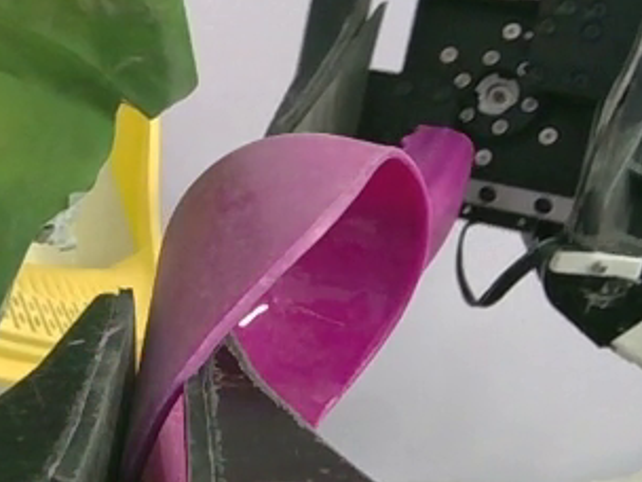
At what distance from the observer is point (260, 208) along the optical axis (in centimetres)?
13.2

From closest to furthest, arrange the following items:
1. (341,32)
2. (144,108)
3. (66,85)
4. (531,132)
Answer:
1. (66,85)
2. (144,108)
3. (341,32)
4. (531,132)

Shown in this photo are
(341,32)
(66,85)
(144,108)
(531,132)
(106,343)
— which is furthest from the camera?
(531,132)

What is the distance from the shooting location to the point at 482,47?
0.354m

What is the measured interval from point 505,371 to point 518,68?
22.12 inches

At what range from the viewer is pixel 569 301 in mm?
447

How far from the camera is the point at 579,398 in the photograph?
0.863 meters

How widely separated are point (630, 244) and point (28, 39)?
199 mm

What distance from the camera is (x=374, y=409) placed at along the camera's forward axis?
2.979ft

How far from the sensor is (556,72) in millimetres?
337

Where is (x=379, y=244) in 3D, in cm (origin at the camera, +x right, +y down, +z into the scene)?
(1.0, 0.0, 17.6)

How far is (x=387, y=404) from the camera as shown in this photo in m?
0.904

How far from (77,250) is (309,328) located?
1.595 ft

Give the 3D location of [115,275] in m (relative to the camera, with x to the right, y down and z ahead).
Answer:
(-0.133, 0.022, 0.578)

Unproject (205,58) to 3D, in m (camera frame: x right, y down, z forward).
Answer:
(-0.113, -0.178, 0.879)

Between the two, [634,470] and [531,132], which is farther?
[634,470]

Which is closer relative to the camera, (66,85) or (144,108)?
(66,85)

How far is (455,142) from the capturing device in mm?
317

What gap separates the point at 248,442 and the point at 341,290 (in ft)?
0.307

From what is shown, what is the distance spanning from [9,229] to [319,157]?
0.373 feet

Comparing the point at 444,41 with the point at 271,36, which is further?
the point at 271,36

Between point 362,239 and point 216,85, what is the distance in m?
0.729

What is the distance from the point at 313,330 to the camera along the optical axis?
178mm
